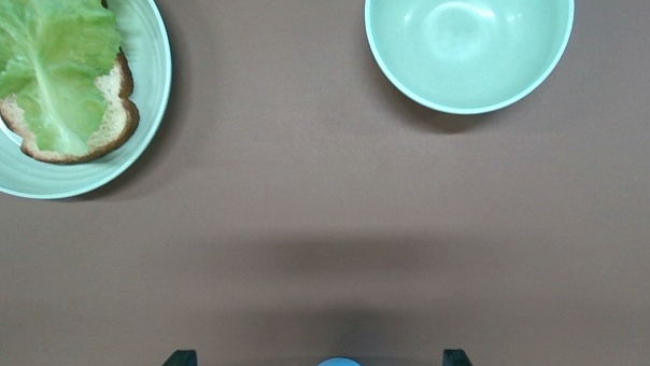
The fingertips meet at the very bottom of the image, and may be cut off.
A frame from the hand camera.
Question: After a 20 in push forward along its pointing axis, is the end effector still shy of the pale green plate at column 25, row 178?
Answer: no

Question: How far left/right must the TCP travel to sit in line with the pale green bowl at column 469, row 16 in inches?
Answer: Estimate: 4.0 in right.

Question: How far should you strafe to line up with the pale green plate at column 25, row 178 in inches?
Answer: Maybe 9.6 in left.

Question: My hand camera: how far up or down to the pale green bowl at column 469, row 16 from my aim in inches?
Answer: Shift 7.3 in up to line up.

Question: Vertically, in the tool's frame, how far is it from the tool tip's line to the pale green plate at column 25, row 178 in inches?
Answer: 2.6 in up in the tool frame.

